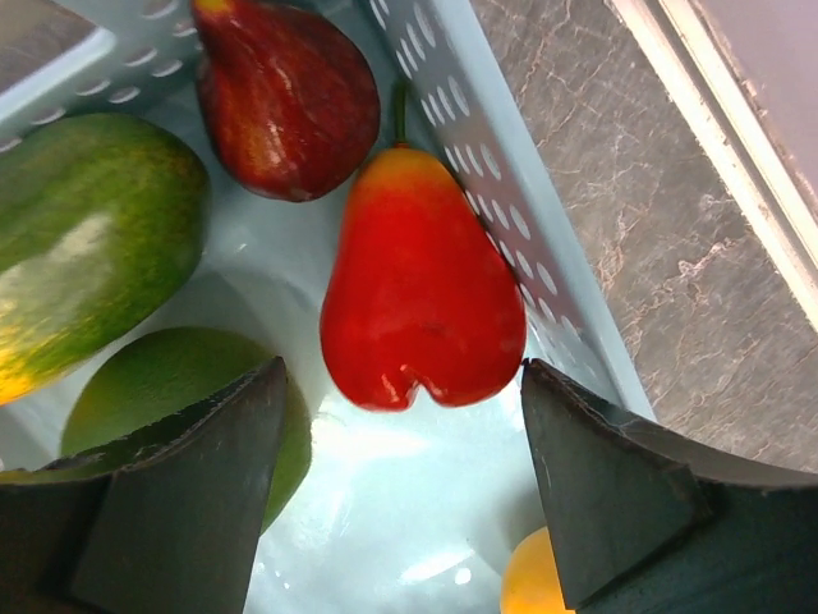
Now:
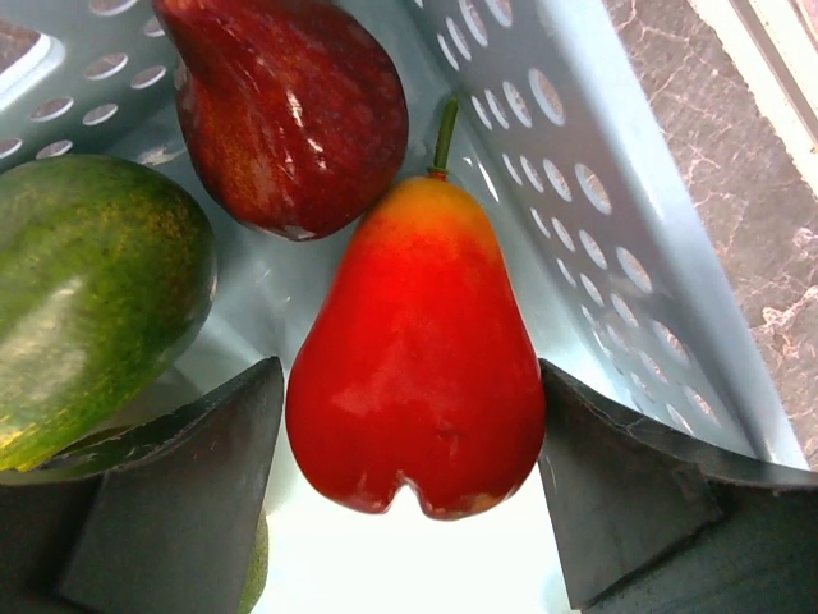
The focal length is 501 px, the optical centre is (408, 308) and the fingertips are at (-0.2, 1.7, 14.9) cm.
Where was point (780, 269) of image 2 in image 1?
[690, 228]
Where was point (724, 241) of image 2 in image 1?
[645, 203]
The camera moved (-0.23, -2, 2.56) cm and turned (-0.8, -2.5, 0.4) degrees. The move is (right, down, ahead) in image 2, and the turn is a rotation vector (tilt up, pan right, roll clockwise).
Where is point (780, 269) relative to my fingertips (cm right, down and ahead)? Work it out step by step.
Match in image 1: (690, 228)
Lens distortion: small
Corrected for the turn = (690, 228) rotated by (0.8, 2.5, -0.4) degrees = (720, 217)
Disparity in x = 720 − 780 = -60 px
Pixels from centre = 720 − 408 = 312 px
Depth = (focal length × move right − pixels from centre × move ahead) / disparity = (501 × (-0.23) − 312 × 2.56) / (-60) = (-115.23 − 798.72) / (-60) = -913.95 / (-60) = 15.2 cm
Right of the camera = (x − centre x) × depth / focal length = (780 − 408) × 15.2 / 501 = 11.3 cm
Down from the camera = (y − centre y) × depth / focal length = (269 − 308) × 15.2 / 501 = -1.2 cm
Offset = (right, down, depth) − fingertips = (11.3, -1.2, 15.2) − (-0.2, 1.7, 14.9) = (11.5, -2.9, 0.3) cm
Between the fingers? no
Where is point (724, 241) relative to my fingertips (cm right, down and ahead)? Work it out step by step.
Match in image 1: (645, 203)
Lens distortion: small
Corrected for the turn = (645, 203) rotated by (0.8, 2.5, -0.4) degrees = (672, 191)
Disparity in x = 672 − 724 = -52 px
Pixels from centre = 672 − 408 = 264 px
Depth = (focal length × move right − pixels from centre × move ahead) / disparity = (501 × (-0.23) − 264 × 2.56) / (-52) = (-115.23 − 675.84) / (-52) = -791.07 / (-52) = 15.2 cm
Right of the camera = (x − centre x) × depth / focal length = (724 − 408) × 15.2 / 501 = 9.6 cm
Down from the camera = (y − centre y) × depth / focal length = (241 − 308) × 15.2 / 501 = -2.0 cm
Offset = (right, down, depth) − fingertips = (9.6, -2.0, 15.2) − (-0.2, 1.7, 14.9) = (9.8, -3.7, 0.3) cm
Between the fingers? no
